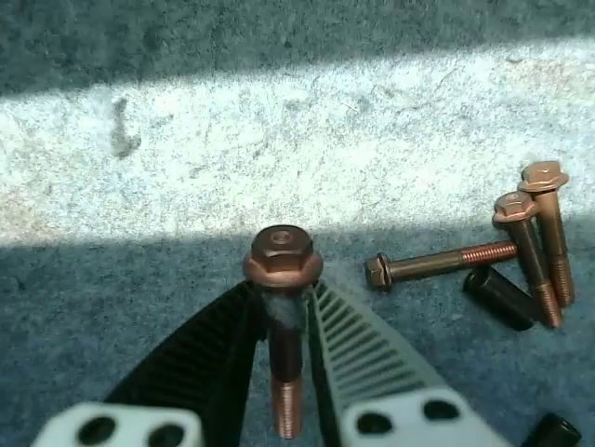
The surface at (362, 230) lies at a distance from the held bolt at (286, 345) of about 10.1 centimetres.
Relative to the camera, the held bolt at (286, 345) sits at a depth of 12.0 centimetres.
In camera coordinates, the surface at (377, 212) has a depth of 20.7 centimetres.
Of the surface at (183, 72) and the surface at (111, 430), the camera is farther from the surface at (183, 72).
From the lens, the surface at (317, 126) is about 20.0 centimetres away.
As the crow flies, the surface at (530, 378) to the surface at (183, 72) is 23.3 centimetres.
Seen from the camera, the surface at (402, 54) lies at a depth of 19.2 centimetres.
